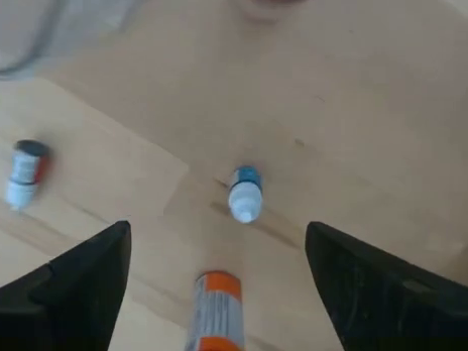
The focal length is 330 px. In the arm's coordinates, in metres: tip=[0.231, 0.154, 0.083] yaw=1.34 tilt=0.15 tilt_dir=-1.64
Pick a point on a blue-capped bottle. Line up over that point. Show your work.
Blue-capped bottle: pixel (244, 194)
Spot straight below the gripper: (236, 151)
Error right in the image ~ 0.006 m
Error up in the image ~ -0.015 m
Image right, in the arm's axes = (cos(yaw), sin(yaw)) = (cos(1.34), sin(1.34)) = (0.229, 0.973)
Image up, in the arm's axes = (-sin(yaw), cos(yaw)) = (-0.973, 0.229)
Move = error right * image right + error up * image up = 0.006 * (0.229, 0.973) + (-0.015) * (-0.973, 0.229) = (0.016, 0.002) m
Target = tip + move = (0.231, 0.154) + (0.016, 0.002) = (0.247, 0.156) m
Distance to move = sqrt(0.016**2 + 0.002**2) = 0.016 m
Lined up to begin with (within 0.02 m)? 0.016 < 0.02, so yes
